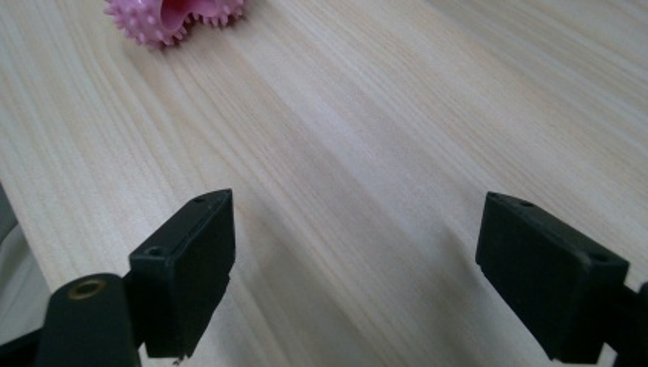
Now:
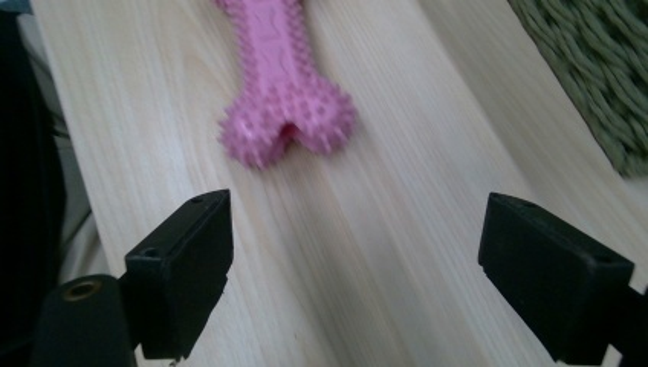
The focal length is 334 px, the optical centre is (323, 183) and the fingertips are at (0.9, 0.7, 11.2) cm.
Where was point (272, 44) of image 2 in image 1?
out of view
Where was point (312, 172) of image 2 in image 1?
[220, 45]
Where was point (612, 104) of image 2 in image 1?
out of view
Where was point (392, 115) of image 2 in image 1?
out of view
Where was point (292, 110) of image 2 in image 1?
out of view
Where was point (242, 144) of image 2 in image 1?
[133, 16]
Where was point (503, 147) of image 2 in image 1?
out of view
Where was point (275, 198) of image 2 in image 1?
[186, 76]
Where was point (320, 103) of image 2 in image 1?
out of view
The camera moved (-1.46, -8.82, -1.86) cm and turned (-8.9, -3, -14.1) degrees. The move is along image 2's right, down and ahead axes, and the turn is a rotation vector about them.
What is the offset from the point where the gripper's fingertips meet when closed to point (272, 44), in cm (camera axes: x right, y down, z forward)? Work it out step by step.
Match in image 1: out of view, so can't triangulate
Depth by eye ≈ 14.4 cm
Right of the camera = (x − centre x) × depth ÷ focal length = (272 − 323) × 14.4 ÷ 334 = -2.2 cm
Down from the camera = (y − centre y) × depth ÷ focal length = (44 − 183) × 14.4 ÷ 334 = -6.0 cm
Offset = (right, down, depth) − fingertips = (-2.2, -6.0, 14.4) − (0.9, 0.7, 11.2) = (-3.1, -6.7, 3.2) cm
Is that point where the fingertips would close? no
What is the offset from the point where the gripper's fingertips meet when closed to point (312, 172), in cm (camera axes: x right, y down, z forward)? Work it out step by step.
Match in image 1: (220, 45)
Lens distortion: small
With the camera's turn undone = (220, 45) rotated by (8.9, 3, 14.1) degrees = (277, -39)
Disparity in y = -39 − 172 = -211 px
Pixels from centre = -39 − 183 = -222 px
Depth = (focal length × move down − pixels from centre × move ahead) ÷ disparity = (334 × (-8.82) − (-222) × (-1.86)) ÷ (-211) = (-2945.88 − 412.92) ÷ (-211) = -3358.8 ÷ (-211) = 15.9 cm
Right of the camera = (x − centre x) × depth ÷ focal length = (312 − 323) × 15.9 ÷ 334 = -0.5 cm
Down from the camera = (y − centre y) × depth ÷ focal length = (172 − 183) × 15.9 ÷ 334 = -0.5 cm
Offset = (right, down, depth) − fingertips = (-0.5, -0.5, 15.9) − (0.9, 0.7, 11.2) = (-1.4, -1.2, 4.7) cm
Is that point where the fingertips would close? no
